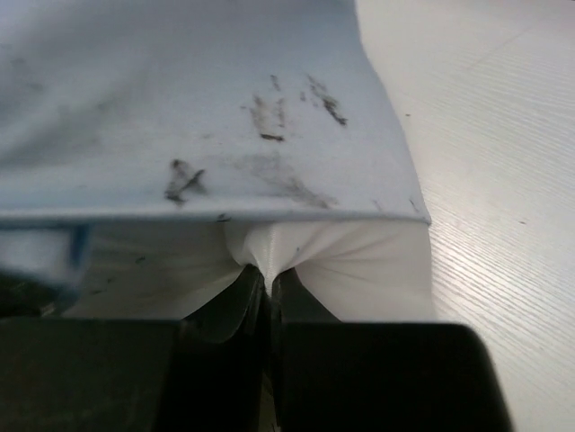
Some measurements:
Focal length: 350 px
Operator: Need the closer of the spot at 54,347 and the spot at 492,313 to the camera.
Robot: the spot at 54,347
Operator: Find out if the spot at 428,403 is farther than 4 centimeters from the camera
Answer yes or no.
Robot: no
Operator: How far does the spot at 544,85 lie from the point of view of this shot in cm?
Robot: 32.6 centimeters
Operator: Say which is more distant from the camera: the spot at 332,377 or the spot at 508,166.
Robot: the spot at 508,166
